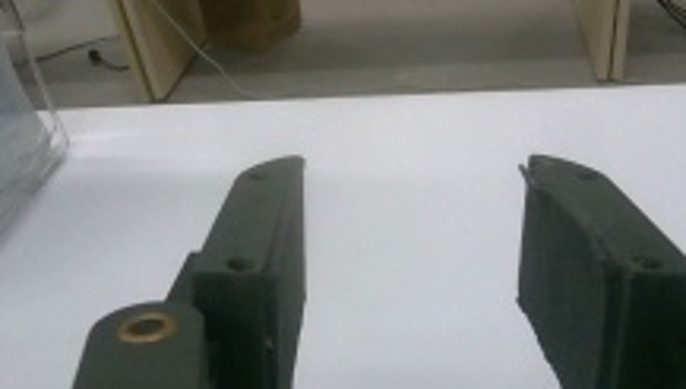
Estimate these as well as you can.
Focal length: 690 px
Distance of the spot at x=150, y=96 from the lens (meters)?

Approximately 1.886 m

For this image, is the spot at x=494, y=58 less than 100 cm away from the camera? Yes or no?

No

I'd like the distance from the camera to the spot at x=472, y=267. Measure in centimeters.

Approximately 31.6 cm

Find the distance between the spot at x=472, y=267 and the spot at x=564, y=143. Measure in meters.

Approximately 0.111 m

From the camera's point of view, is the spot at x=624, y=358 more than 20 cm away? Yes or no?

No

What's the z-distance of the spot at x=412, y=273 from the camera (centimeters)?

Approximately 31.8 cm

